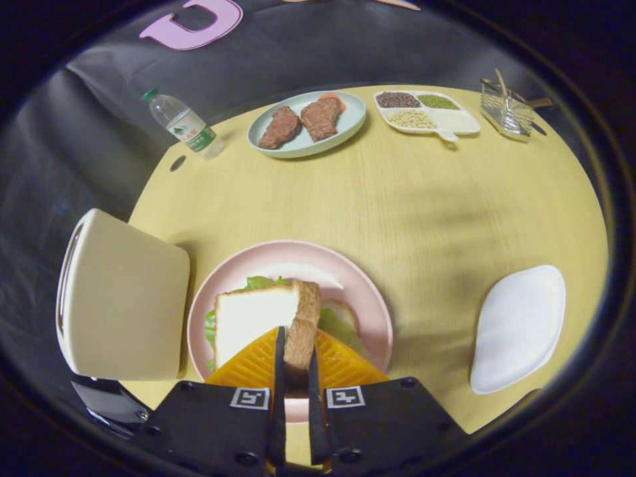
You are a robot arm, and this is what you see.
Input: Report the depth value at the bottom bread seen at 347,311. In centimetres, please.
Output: The bottom bread seen at 347,311 lies at roughly 16.9 centimetres from the camera.
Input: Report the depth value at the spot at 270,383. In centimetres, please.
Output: The spot at 270,383 lies at roughly 7.1 centimetres from the camera.
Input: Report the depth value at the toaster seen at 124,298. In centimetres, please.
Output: The toaster seen at 124,298 lies at roughly 15.1 centimetres from the camera.
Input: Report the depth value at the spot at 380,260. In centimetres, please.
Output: The spot at 380,260 lies at roughly 20.1 centimetres from the camera.
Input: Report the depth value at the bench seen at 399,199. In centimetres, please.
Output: The bench seen at 399,199 lies at roughly 22.6 centimetres from the camera.
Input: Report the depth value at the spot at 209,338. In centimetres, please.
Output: The spot at 209,338 lies at roughly 19.1 centimetres from the camera.
